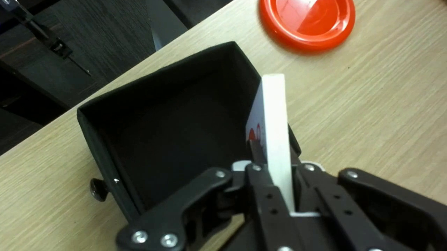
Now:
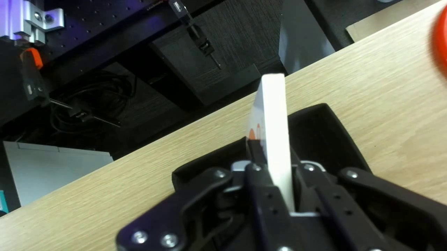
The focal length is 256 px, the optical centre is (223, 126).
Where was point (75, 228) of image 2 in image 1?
out of view
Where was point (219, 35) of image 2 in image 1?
[91, 48]
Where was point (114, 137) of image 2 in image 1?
out of view
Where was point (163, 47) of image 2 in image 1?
[23, 69]
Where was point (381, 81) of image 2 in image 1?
hidden
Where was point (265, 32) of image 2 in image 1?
[141, 41]
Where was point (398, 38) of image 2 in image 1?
[235, 15]
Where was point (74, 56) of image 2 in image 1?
out of view
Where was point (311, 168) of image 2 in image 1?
on the gripper
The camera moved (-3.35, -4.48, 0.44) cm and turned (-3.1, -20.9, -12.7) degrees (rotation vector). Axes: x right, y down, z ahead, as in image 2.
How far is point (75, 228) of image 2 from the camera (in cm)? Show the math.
In image 1: out of view, so can't triangulate
Depth by eye ≈ 32.8 cm
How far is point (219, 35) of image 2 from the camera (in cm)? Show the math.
In image 1: (91, 48)
Lens distortion: small
Without the rotation = (91, 48) rotated by (3.1, 20.9, 12.7) degrees = (212, 26)
Parallax in y = 26 - 35 = -9 px, too small to triangulate
Depth by eye ≈ 121.2 cm
